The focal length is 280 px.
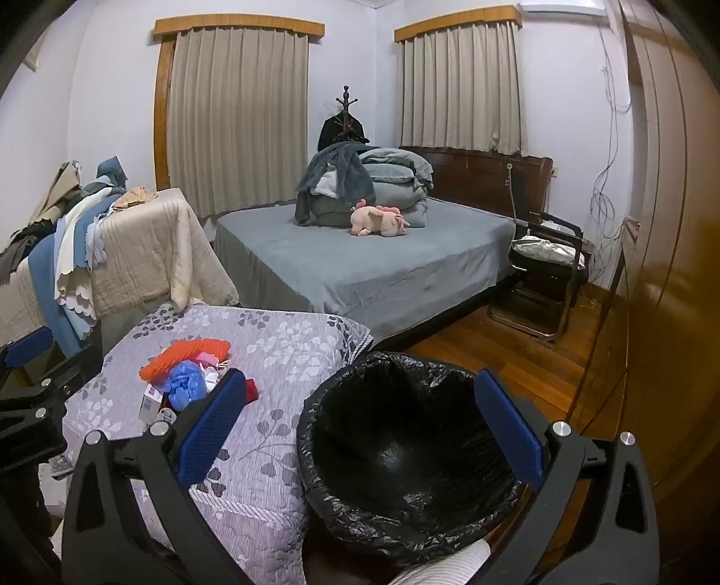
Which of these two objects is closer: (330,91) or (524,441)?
(524,441)

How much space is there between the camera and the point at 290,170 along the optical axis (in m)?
2.644

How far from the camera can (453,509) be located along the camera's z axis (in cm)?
32.0

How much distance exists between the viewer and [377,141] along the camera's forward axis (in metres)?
3.030

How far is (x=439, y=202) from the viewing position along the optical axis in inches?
91.56

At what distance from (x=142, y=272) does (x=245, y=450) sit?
2.038 feet

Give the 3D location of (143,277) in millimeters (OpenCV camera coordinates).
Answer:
(-636, -53, 622)

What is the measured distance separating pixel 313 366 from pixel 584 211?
2285 millimetres

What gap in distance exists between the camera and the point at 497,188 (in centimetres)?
207.9

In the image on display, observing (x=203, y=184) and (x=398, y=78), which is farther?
(x=398, y=78)

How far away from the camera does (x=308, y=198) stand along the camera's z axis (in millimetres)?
1612

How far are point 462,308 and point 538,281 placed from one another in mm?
809

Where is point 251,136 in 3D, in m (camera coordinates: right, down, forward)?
(-1.070, -1.548, 2.216)

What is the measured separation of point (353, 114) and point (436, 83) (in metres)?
1.077

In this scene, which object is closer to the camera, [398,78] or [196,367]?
[196,367]

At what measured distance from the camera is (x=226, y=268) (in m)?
1.911

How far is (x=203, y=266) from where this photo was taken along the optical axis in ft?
2.487

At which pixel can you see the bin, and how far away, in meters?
(405, 450), 0.447 meters
